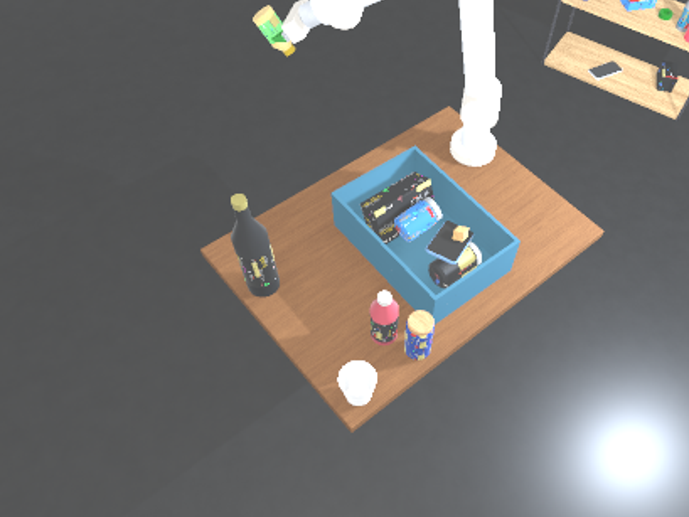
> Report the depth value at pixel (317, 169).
2.52 m
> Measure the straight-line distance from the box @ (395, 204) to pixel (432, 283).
0.21 m
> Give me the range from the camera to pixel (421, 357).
1.30 m
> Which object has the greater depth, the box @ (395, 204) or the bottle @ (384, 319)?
the box
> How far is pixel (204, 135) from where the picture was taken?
2.66 m
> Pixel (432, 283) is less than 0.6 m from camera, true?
no
